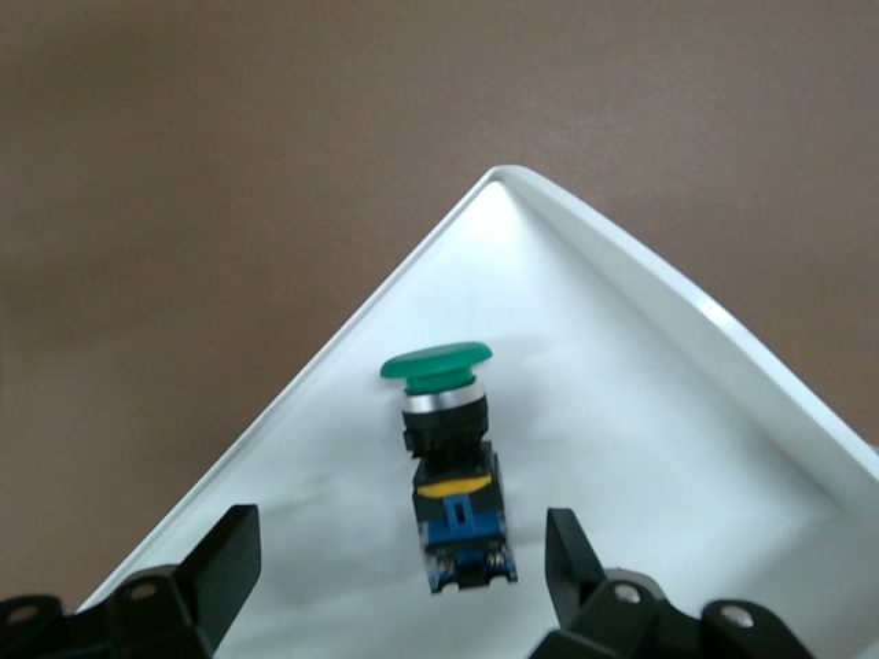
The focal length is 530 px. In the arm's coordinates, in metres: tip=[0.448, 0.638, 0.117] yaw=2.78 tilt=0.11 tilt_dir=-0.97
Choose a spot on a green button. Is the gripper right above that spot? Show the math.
Green button: pixel (437, 370)
Spot straight below the gripper: (413, 509)
Error right in the image ≈ 0.008 m
Error up in the image ≈ 0.046 m
Image right, in the arm's axes = (cos(yaw), sin(yaw)) = (cos(2.78), sin(2.78)) = (-0.935, 0.354)
Image up, in the arm's axes = (-sin(yaw), cos(yaw)) = (-0.354, -0.935)
Move = error right * image right + error up * image up = 0.008 * (-0.935, 0.354) + 0.046 * (-0.354, -0.935) = (-0.024, -0.040) m
Target = tip + move = (0.448, 0.638) + (-0.024, -0.040) = (0.424, 0.598) m
Length of the move = sqrt((-0.024)^2 + (-0.040)^2) = 0.047 m
Lined up (within 0.02 m)? 0.047 >= 0.02, so no
